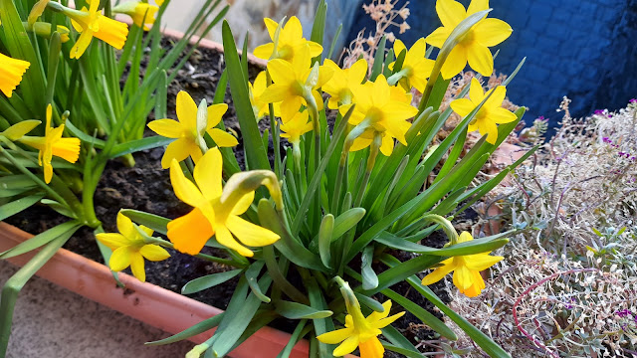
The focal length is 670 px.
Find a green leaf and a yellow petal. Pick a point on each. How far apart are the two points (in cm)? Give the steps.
Green leaf: pixel (244, 103), depth ≈ 42.3 cm
Yellow petal: pixel (250, 232), depth ≈ 29.2 cm
Gap in the image plane ≈ 7.3 cm
Depth gap = 42.3 − 29.2 = 13.1 cm
Straight-line distance = √(gap in the image plane² + depth gap²) = √(7.3² + 13.1²) = 15.0 cm
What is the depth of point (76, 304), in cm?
57.4
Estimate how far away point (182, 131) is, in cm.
37.9
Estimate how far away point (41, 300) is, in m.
0.576
